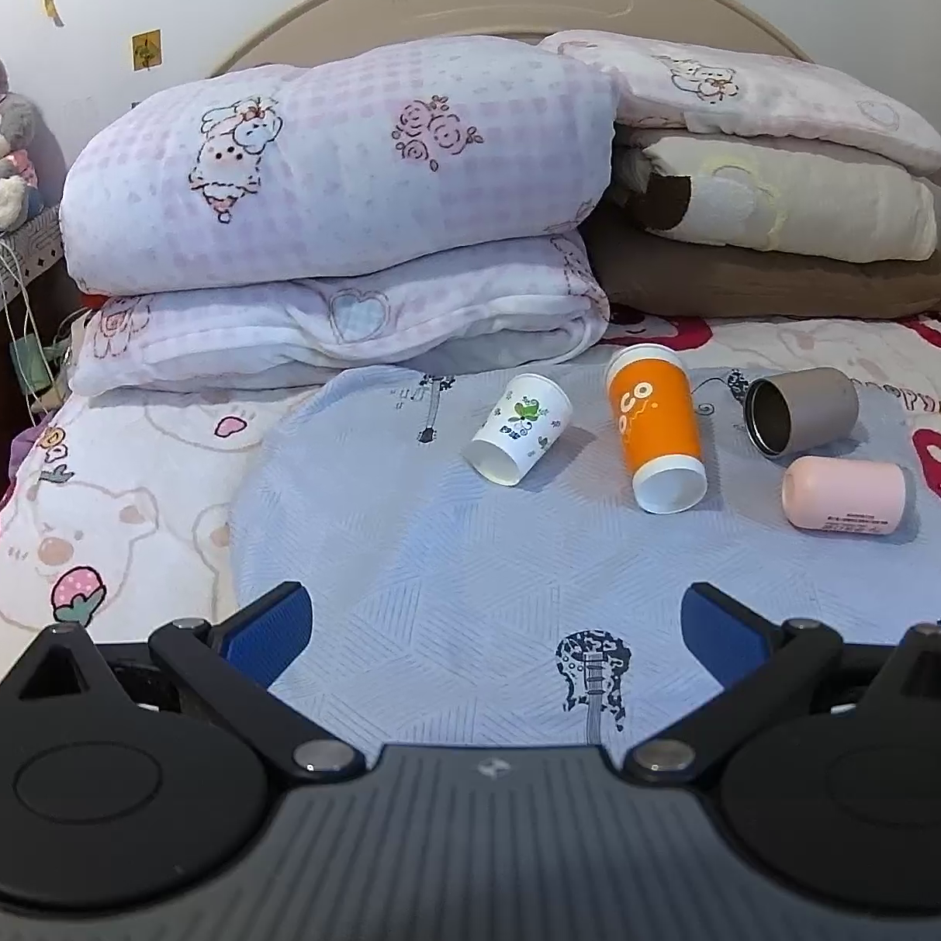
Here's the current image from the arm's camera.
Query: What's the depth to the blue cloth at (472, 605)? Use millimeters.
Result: Estimated at 395 mm.
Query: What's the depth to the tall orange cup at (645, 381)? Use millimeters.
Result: Estimated at 471 mm.
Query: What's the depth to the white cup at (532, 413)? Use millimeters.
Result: Estimated at 470 mm.
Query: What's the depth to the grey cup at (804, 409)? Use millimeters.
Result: Estimated at 456 mm.
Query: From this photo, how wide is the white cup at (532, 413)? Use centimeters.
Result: 6 cm or so.
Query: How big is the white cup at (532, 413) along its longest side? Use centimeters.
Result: Maybe 10 cm.
